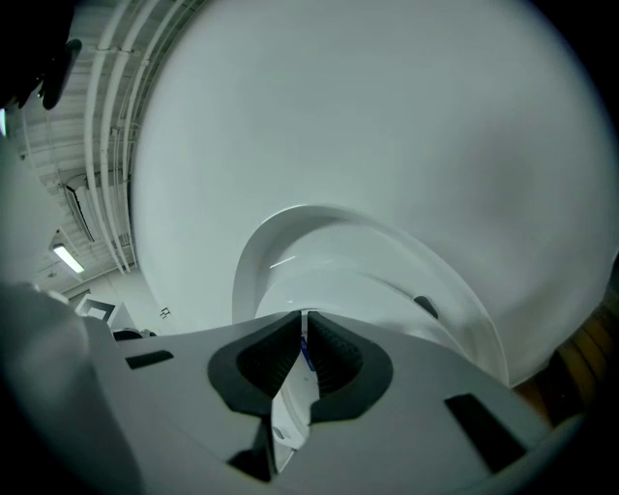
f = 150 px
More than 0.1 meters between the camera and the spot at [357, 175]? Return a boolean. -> true
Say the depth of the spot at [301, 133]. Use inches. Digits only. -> 7
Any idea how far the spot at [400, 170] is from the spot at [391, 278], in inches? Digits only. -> 5
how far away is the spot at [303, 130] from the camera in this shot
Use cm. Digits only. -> 18
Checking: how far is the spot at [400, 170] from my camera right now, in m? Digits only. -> 0.14
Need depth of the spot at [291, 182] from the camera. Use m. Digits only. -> 0.21
